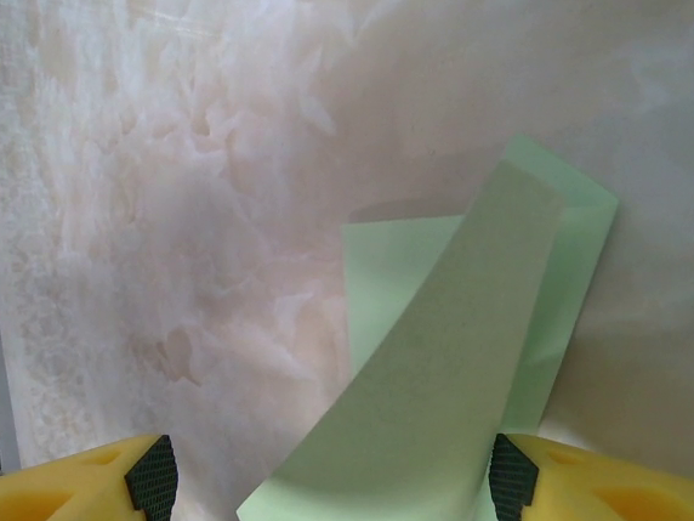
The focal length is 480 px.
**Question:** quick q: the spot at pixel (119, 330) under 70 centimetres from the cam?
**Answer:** Yes.

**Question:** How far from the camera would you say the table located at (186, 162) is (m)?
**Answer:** 0.200 metres.

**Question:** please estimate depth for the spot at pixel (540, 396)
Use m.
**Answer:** 0.100 metres.

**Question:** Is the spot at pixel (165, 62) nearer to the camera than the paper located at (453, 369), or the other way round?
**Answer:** The paper located at (453, 369).

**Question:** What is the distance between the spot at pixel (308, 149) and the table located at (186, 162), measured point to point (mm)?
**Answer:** 78 millimetres.

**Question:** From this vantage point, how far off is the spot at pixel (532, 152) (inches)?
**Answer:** 3.9 inches.

